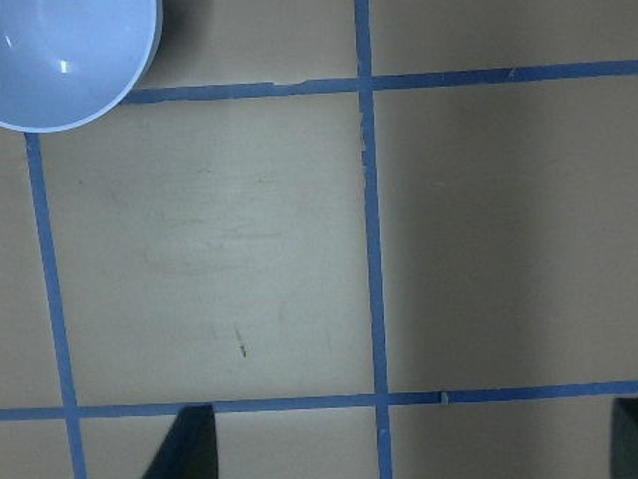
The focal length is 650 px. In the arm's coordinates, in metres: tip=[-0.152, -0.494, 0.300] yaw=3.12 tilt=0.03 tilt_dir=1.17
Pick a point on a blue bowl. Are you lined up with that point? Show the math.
Blue bowl: pixel (36, 3)
Where the gripper would land: (382, 204)
Error right in the picture ≈ -0.232 m
Error up in the picture ≈ 0.146 m
Picture right, in the arm's axes = (cos(yaw), sin(yaw)) = (cos(3.12), sin(3.12)) = (-1.000, 0.022)
Picture up, in the arm's axes = (-sin(yaw), cos(yaw)) = (-0.022, -1.000)
Move = error right · picture right + error up · picture up = -0.232 · (-1.000, 0.022) + 0.146 · (-0.022, -1.000) = (0.229, -0.151) m
Target = tip + move = (-0.152, -0.494) + (0.229, -0.151) = (0.077, -0.645) m
Length of the move = √(0.229² + (-0.151)²) = 0.274 m
Lined up (within 0.02 m)? 0.274 ≥ 0.02, so no
